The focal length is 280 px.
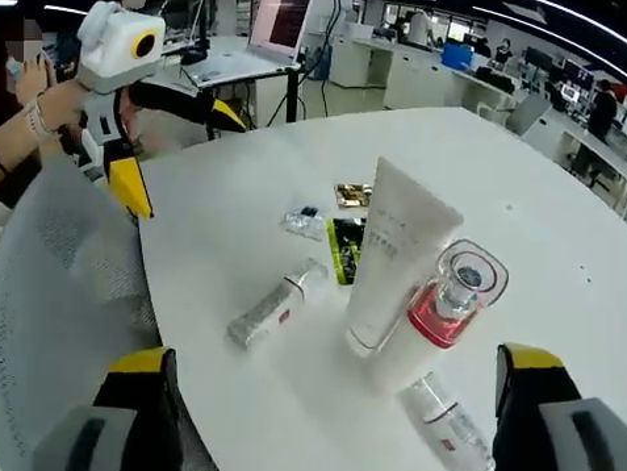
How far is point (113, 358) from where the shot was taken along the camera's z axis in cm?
21.9

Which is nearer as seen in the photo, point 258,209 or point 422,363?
point 422,363

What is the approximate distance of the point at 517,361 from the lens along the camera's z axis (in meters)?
0.07

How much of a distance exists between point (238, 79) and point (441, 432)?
27.76 inches

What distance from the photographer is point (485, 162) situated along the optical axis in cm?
58.8

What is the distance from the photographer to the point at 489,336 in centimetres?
26.1

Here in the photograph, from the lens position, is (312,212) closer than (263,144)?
Yes

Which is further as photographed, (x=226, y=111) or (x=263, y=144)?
(x=263, y=144)

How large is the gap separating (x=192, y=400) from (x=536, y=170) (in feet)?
3.08

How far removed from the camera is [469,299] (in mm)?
121

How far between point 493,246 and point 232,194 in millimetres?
424

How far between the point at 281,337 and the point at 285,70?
0.60 m

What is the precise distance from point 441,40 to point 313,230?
16.455 ft

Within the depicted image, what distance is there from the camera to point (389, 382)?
0.20 m

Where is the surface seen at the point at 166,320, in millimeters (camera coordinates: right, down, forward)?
(-162, 93, 264)

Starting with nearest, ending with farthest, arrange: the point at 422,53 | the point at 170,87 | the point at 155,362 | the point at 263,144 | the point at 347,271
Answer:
1. the point at 155,362
2. the point at 170,87
3. the point at 347,271
4. the point at 263,144
5. the point at 422,53

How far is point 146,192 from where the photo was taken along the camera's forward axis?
6.66 inches

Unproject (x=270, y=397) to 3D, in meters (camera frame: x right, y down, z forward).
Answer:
(-0.042, 0.146, 0.218)

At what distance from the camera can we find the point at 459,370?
234 millimetres

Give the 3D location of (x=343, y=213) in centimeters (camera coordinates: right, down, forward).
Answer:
(4.4, -3.2, 40.5)

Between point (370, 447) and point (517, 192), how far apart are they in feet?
1.93

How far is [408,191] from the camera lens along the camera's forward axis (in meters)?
0.14

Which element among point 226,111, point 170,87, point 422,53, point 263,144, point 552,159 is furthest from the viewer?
point 422,53
